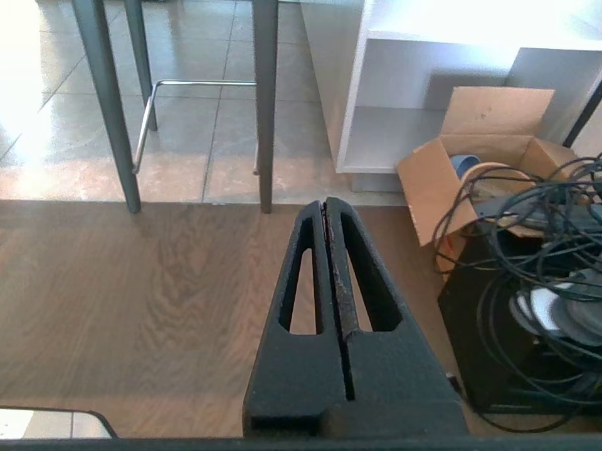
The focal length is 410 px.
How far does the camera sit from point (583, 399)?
2.251 feet

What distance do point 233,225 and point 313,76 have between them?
93.1cm

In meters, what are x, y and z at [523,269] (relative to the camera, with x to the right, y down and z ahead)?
(0.338, 0.066, 0.615)

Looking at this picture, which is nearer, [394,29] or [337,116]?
[394,29]

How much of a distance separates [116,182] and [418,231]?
81.3 centimetres

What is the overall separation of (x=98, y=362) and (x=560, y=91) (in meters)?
1.230

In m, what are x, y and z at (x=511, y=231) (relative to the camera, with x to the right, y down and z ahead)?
(0.346, 0.010, 0.668)

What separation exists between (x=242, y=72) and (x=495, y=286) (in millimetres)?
1382

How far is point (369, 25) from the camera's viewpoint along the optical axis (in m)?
0.806

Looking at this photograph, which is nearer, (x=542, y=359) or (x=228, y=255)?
(x=542, y=359)

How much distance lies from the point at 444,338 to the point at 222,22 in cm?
191.2

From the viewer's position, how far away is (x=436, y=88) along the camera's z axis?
1.252 metres

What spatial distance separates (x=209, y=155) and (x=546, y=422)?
1055 mm

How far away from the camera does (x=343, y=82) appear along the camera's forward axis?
0.958 m

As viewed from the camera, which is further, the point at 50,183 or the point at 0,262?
the point at 50,183

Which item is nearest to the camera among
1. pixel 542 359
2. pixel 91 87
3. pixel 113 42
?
pixel 542 359

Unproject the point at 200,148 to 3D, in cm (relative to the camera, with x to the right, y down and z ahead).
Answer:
(-31.4, -24.1, 125.7)

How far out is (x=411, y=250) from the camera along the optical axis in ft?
3.321

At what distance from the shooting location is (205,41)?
188.4 centimetres

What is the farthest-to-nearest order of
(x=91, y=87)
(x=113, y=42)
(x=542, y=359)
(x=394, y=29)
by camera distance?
(x=113, y=42) > (x=91, y=87) > (x=394, y=29) > (x=542, y=359)

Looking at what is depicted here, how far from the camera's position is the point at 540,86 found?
109.4cm

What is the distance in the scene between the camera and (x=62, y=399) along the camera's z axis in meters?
0.694

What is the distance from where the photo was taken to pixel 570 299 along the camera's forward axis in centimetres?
55.0
